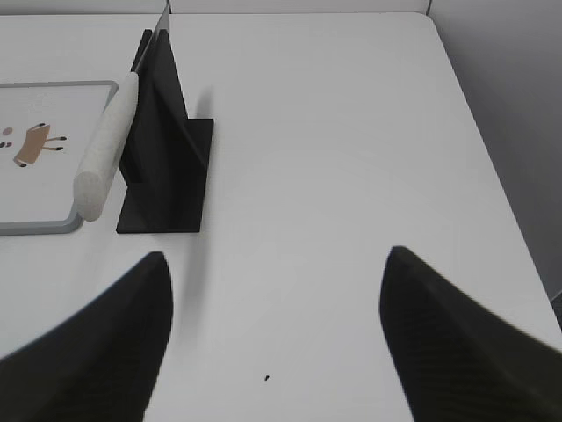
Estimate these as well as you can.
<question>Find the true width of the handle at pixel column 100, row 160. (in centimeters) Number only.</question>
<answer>2.0</answer>
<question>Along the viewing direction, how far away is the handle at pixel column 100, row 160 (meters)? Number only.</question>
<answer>0.266</answer>
